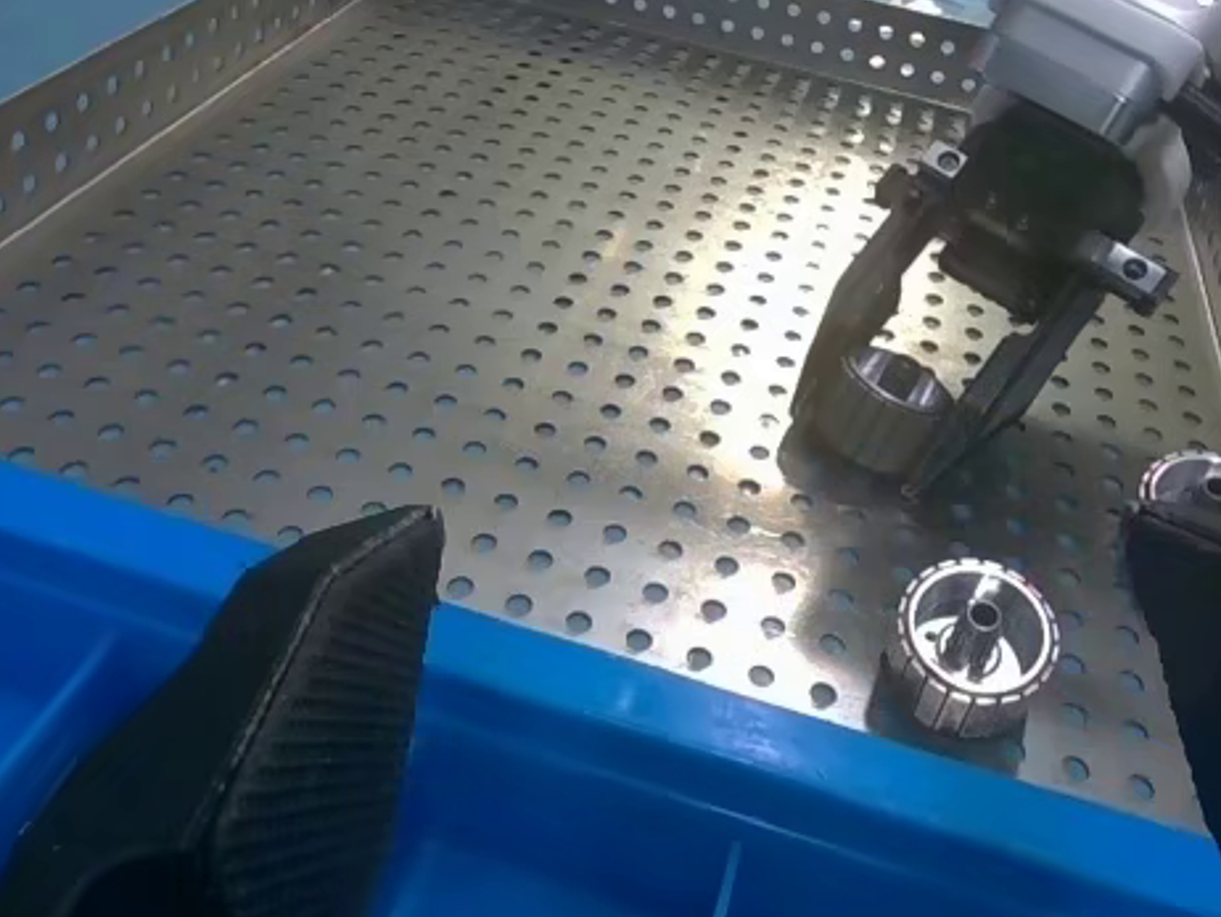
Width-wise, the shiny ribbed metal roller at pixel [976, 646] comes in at 0.035 m.
